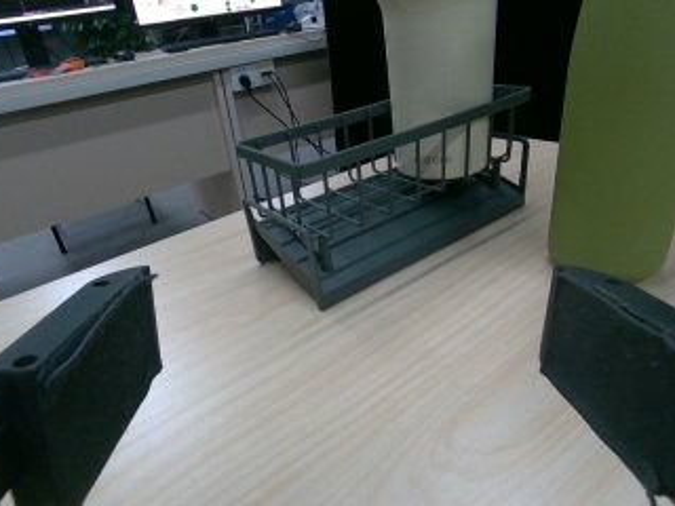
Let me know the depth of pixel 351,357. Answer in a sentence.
It's 27.3 cm away.
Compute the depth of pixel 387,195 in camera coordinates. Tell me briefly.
40.2 cm from the camera.
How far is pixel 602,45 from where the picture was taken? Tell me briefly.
Close to 24.9 cm.
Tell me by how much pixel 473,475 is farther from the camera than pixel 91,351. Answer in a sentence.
Pixel 473,475 sits 13.0 cm further back.
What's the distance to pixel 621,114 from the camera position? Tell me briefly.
Roughly 25.5 cm.
